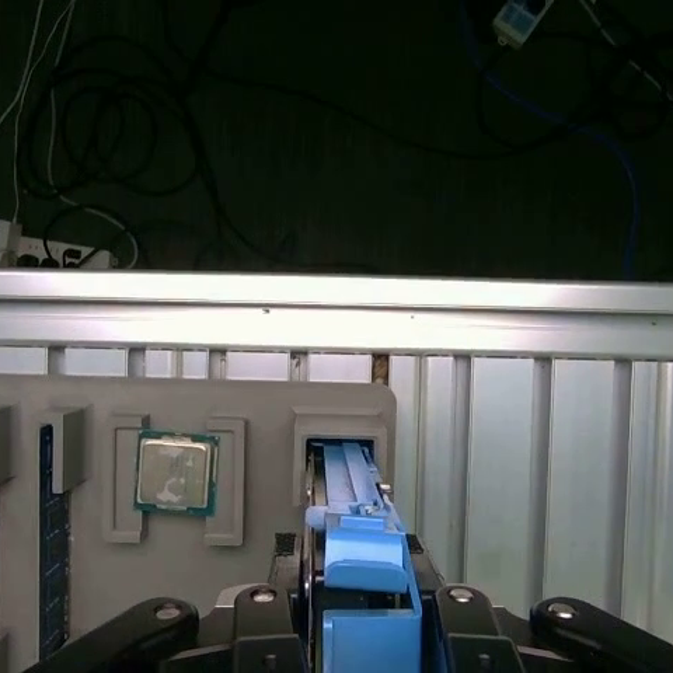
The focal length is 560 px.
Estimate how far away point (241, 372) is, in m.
0.270
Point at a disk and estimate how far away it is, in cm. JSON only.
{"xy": [349, 491], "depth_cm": 16.8}
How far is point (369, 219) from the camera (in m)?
1.085
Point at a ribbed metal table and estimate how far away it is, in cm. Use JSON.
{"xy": [574, 463], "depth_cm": 27.2}
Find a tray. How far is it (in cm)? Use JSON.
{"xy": [250, 407], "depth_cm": 26.3}
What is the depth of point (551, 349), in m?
0.270
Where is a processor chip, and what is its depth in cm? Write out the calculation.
Location: (174, 474)
Edge pixels: (136, 470), (215, 474)
Apparent size = √((215 - 136)² + (474 - 470)²) = 79 px
Physical size ≈ 3.6 cm
Distance = focal length × physical size / apparent size = 560 × 3.6 / 79 = 25.5 cm
